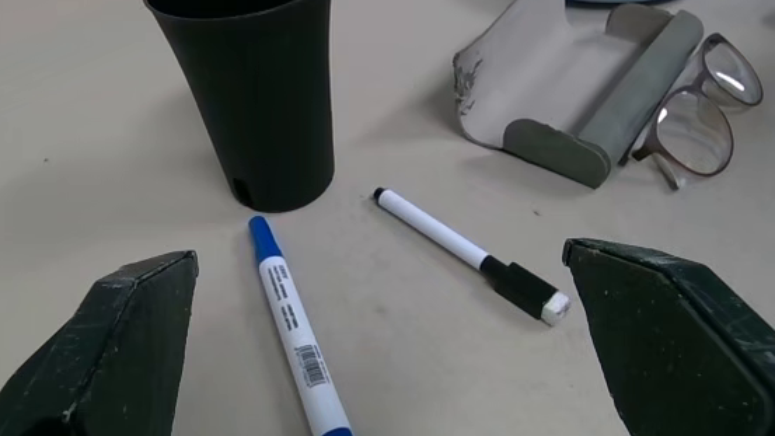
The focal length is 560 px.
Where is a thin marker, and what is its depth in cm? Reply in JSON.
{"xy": [537, 297], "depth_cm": 20.5}
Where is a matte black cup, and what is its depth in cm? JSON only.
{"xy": [240, 75], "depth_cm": 20.9}
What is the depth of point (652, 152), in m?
0.250
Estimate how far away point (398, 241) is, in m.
0.242
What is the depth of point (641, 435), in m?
0.081
